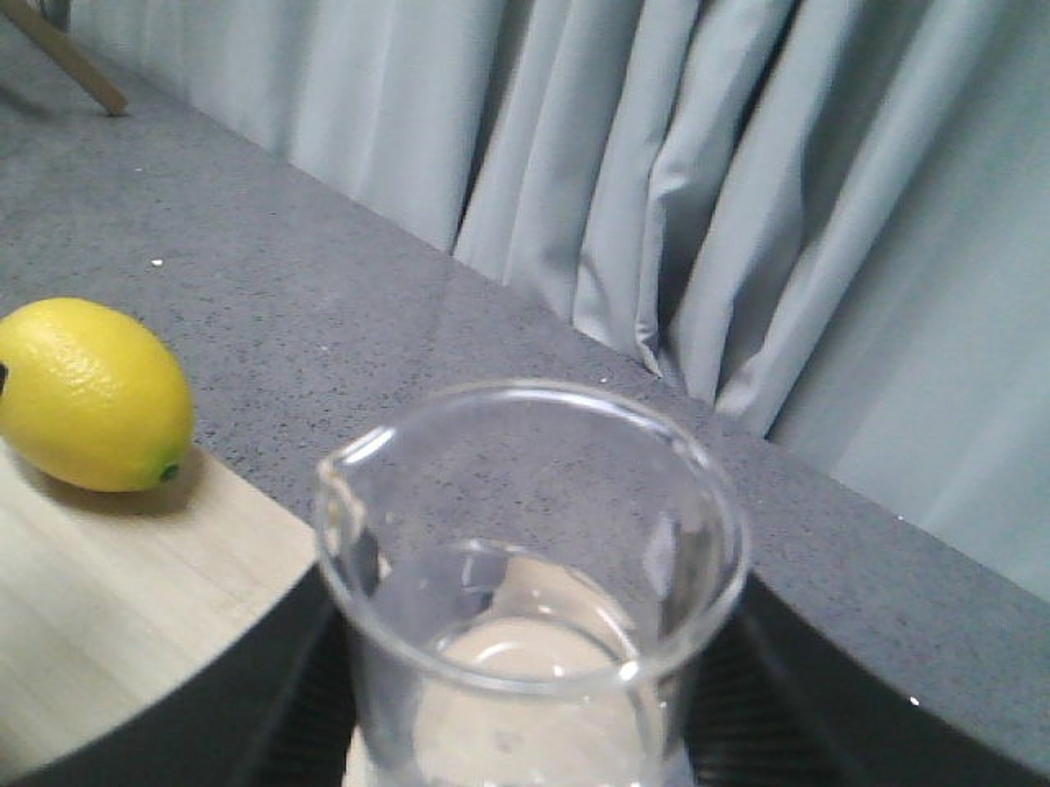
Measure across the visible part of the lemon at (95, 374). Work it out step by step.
True size ~ 7.0 cm
Edge pixels: (95, 304), (95, 489)
Apparent size = 489 - 304 = 185 px
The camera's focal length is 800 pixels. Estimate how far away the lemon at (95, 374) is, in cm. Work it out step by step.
Depth = focal length * true size / apparent size = 800 * 7.0 / 185 = 30.3 cm
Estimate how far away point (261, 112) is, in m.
0.723
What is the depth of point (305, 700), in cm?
8.2
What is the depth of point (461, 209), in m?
0.664
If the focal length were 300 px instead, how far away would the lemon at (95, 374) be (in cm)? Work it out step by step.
Depth = focal length * true size / apparent size = 300 * 7.0 / 185 = 11.4 cm
